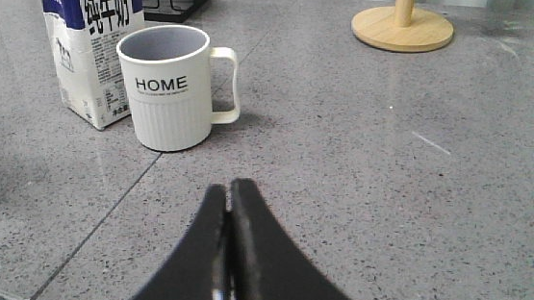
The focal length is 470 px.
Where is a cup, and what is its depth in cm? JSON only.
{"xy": [166, 61], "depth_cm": 39.1}
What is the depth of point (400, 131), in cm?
45.0
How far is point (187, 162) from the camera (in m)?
0.425
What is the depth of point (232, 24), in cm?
70.6
